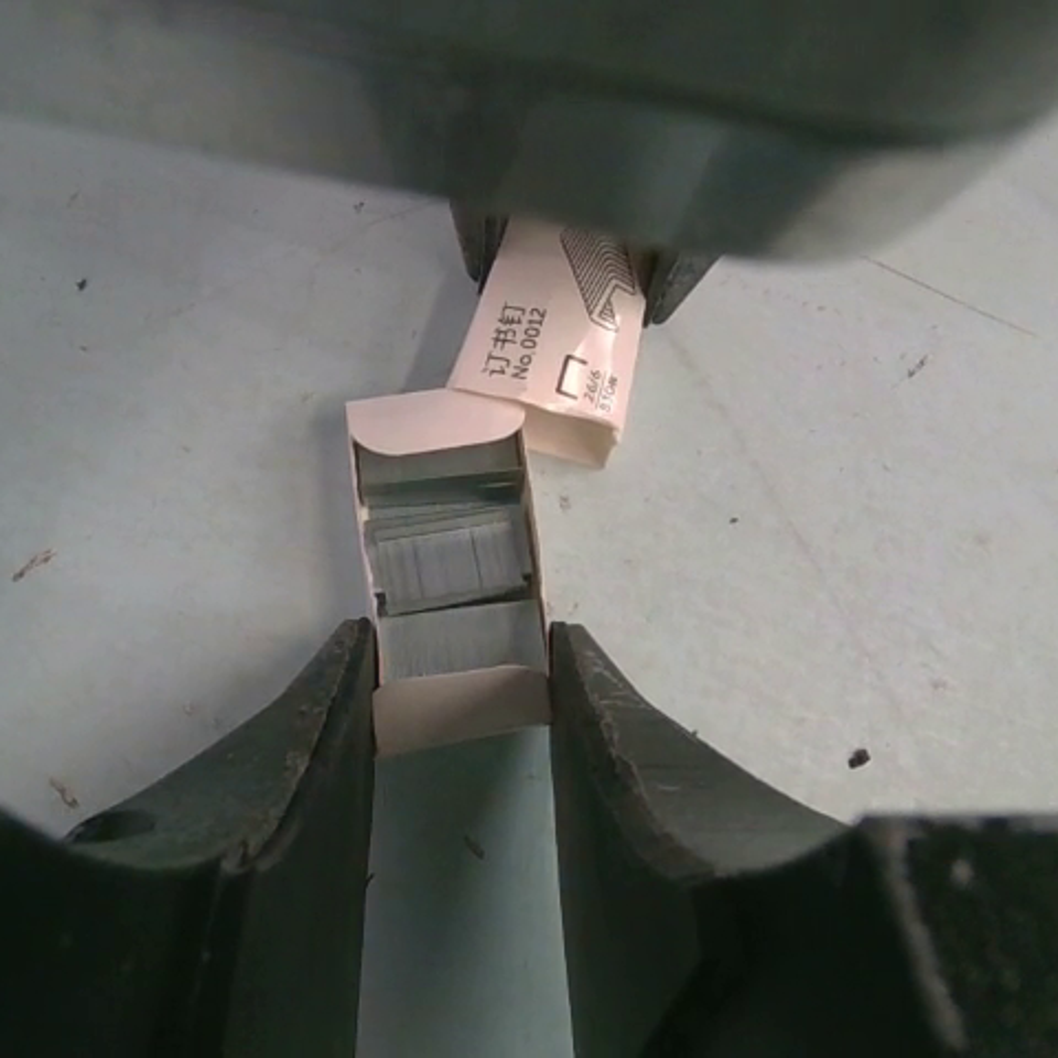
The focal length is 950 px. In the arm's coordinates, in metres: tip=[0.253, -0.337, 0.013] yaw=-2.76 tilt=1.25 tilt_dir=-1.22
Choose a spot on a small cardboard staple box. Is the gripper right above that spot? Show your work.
Small cardboard staple box: pixel (477, 699)
Where the gripper would land: (462, 644)
Gap right in the image ≈ 0.003 m
Gap up in the image ≈ -0.010 m
Image right, in the arm's axes = (cos(yaw), sin(yaw)) = (cos(-2.76), sin(-2.76)) = (-0.928, -0.372)
Image up, in the arm's axes = (-sin(yaw), cos(yaw)) = (0.372, -0.928)
Move = gap right × image right + gap up × image up = 0.003 × (-0.928, -0.372) + (-0.010) × (0.372, -0.928) = (-0.007, 0.008) m
Target = tip + move = (0.253, -0.337) + (-0.007, 0.008) = (0.246, -0.329) m
Length of the move = √((-0.007)² + 0.008²) = 0.011 m
Lined up (within 0.02 m)? 0.011 < 0.02, so yes
